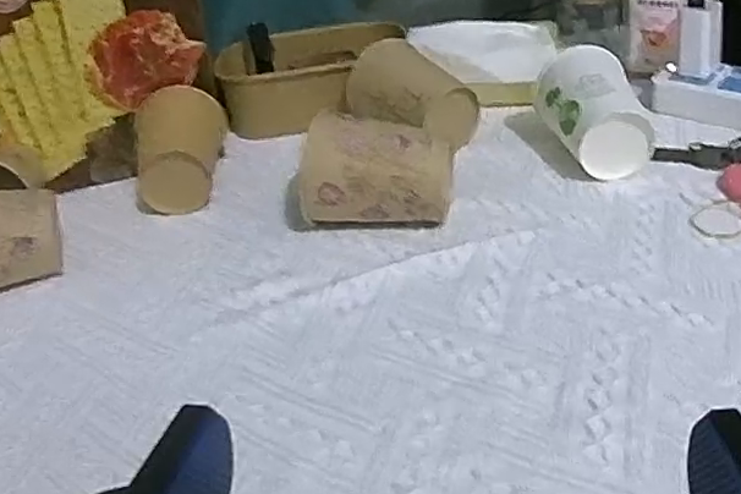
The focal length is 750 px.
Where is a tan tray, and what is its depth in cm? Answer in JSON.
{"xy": [297, 77], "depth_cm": 58.0}
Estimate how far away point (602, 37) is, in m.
0.670
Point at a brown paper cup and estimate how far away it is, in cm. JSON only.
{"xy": [393, 82], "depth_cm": 54.4}
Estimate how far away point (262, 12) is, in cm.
64.6
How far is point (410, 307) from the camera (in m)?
0.392
